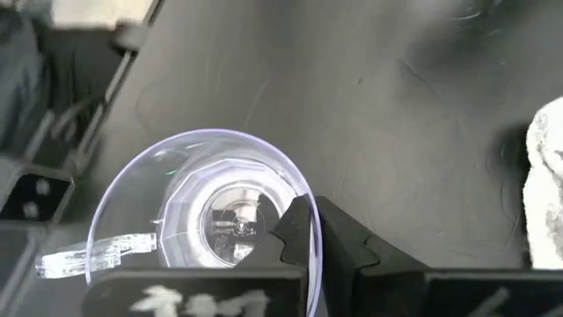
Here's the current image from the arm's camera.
Of the spot at pixel x=167, y=15 and the spot at pixel x=520, y=70, which is a longer way from the camera? Answer: the spot at pixel x=167, y=15
the spot at pixel x=495, y=141 vs the spot at pixel x=180, y=180, which is further away Answer: the spot at pixel x=495, y=141
Which of these is closer to the viewer: the spot at pixel x=93, y=151 or the spot at pixel x=416, y=148? Answer: the spot at pixel x=416, y=148
